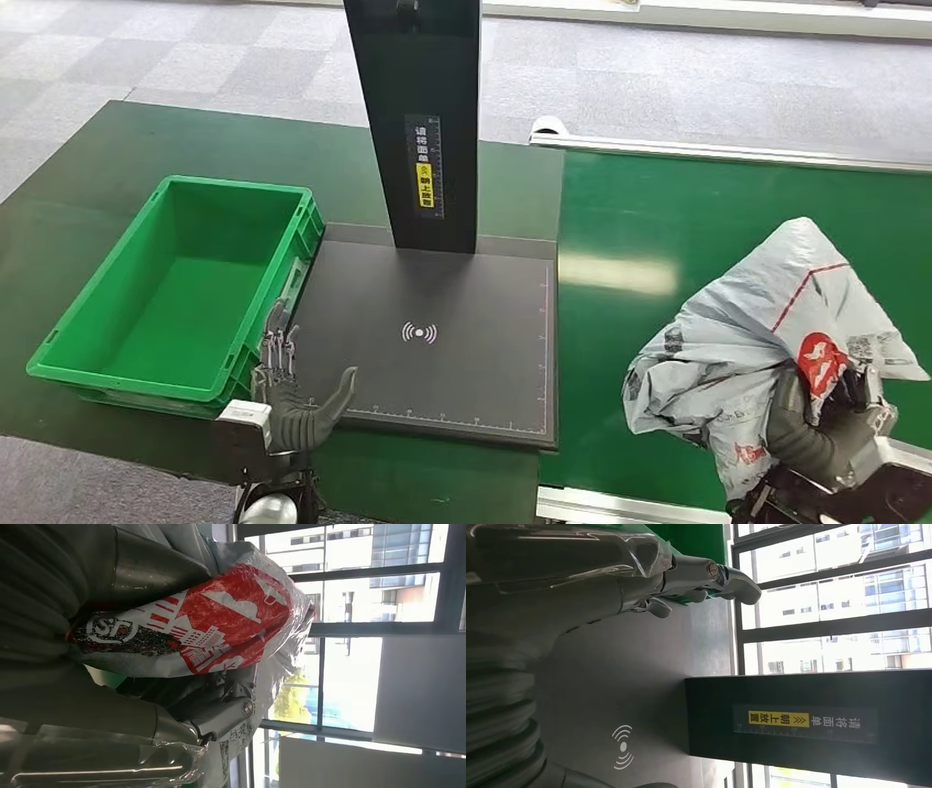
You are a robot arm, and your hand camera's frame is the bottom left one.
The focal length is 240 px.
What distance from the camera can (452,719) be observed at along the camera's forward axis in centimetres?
179.6

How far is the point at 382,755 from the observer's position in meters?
1.943

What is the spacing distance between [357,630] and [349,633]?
0.069m

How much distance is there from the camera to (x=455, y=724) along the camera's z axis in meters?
1.795

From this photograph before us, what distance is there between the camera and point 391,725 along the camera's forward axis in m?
1.988

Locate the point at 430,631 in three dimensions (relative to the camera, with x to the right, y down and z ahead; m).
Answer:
(1.545, -0.216, 1.828)

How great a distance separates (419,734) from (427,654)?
2.152 ft

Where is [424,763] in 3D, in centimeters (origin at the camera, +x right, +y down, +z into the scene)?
(151.0, 81.9, 183.9)

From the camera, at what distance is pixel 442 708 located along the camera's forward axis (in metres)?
1.815

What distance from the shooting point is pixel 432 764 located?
5.976 ft

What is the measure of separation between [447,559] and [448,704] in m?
1.081

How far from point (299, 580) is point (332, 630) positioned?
565mm

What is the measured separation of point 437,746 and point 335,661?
40.01 inches

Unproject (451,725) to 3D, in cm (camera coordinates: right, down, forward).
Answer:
(169.3, 50.7, 180.6)

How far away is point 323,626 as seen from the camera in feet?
7.215

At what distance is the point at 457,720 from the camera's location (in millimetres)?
1785

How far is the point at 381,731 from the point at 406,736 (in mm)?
179

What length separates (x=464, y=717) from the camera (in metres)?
1.763
